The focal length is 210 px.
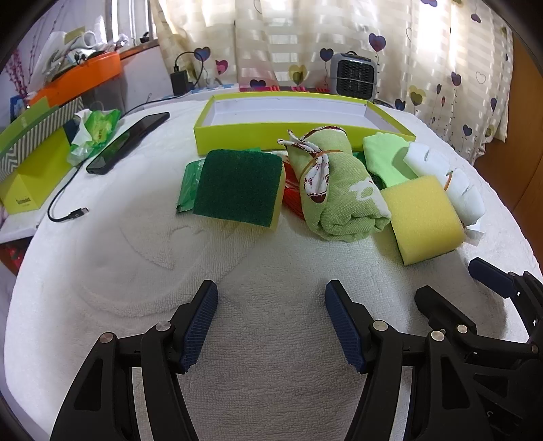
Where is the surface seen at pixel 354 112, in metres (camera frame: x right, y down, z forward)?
(0.153, -0.217, 0.316)

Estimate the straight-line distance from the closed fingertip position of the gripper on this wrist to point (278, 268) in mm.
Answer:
12

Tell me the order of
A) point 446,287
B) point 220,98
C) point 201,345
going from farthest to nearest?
point 220,98, point 446,287, point 201,345

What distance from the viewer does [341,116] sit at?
0.997 ft

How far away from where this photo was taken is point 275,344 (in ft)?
0.328

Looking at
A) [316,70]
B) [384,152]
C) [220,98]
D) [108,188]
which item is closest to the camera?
[384,152]

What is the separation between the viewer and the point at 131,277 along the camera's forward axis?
12.2cm

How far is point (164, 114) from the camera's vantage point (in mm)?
284

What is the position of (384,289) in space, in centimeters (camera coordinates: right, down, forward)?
(7.4, 3.9, 11.8)

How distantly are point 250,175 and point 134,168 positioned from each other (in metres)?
0.185

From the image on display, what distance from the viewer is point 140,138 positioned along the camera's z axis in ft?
0.837

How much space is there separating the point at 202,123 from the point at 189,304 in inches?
8.52

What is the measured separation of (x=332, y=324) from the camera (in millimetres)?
106

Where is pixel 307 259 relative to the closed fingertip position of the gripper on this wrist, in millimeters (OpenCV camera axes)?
(24, -16, 4)

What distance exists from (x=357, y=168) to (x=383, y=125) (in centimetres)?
22.4

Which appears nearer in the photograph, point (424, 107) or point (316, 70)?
point (316, 70)

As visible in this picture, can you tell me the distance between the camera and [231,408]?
76 mm

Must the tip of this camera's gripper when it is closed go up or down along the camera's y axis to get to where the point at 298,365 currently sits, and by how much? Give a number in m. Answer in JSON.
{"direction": "down", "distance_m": 0.035}

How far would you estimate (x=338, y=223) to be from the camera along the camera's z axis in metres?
0.115

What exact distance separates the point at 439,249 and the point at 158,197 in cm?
23.5

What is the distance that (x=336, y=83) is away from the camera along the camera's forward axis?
1.295 feet

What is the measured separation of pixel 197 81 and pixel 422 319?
0.676 metres

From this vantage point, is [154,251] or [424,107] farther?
[424,107]

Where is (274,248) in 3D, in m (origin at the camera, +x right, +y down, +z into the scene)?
(0.003, 0.012, 0.140)

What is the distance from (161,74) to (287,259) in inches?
25.44

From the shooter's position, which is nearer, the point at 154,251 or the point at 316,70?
the point at 154,251

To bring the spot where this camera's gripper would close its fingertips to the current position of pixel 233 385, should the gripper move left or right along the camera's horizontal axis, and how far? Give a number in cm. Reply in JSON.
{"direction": "left", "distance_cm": 1.9}
